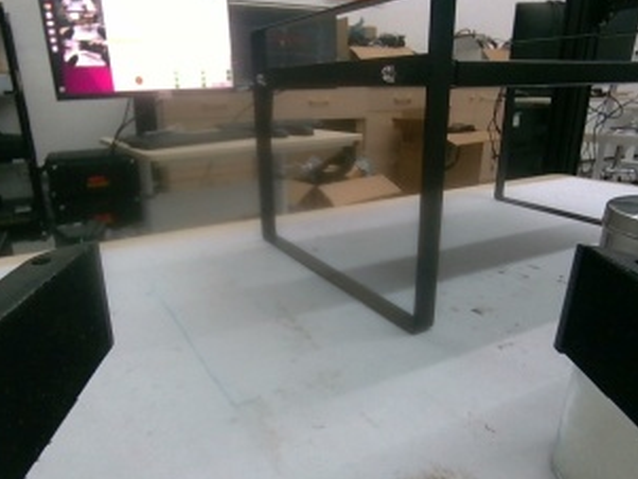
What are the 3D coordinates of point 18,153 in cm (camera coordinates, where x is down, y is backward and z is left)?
(-48.7, -248.4, 170.8)

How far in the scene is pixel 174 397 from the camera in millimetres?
209

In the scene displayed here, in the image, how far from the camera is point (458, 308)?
303mm

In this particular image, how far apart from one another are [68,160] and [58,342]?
2.783 meters

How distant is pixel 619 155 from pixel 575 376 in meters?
3.708

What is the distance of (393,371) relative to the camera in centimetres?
23.4

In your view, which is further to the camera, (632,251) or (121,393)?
(121,393)

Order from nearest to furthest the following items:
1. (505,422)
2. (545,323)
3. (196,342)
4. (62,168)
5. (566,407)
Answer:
(566,407), (505,422), (196,342), (545,323), (62,168)

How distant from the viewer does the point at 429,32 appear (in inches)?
8.50

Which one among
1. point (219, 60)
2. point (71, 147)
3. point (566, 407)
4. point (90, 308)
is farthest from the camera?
point (71, 147)

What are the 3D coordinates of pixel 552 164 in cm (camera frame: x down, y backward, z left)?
(-23.7, -150.1, -73.1)

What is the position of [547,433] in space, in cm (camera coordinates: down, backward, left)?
(8.0, -19.6, -9.4)

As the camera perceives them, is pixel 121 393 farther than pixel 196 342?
No

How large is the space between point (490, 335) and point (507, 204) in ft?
1.080

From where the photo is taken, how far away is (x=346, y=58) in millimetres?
297

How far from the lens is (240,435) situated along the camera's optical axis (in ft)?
0.620

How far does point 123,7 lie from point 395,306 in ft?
4.917

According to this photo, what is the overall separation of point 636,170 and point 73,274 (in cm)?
386.8

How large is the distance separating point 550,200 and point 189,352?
0.501 m

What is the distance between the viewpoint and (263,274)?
13.83 inches

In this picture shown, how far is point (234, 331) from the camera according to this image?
267mm

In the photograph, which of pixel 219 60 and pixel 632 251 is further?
pixel 219 60

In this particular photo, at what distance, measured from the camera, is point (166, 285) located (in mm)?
326
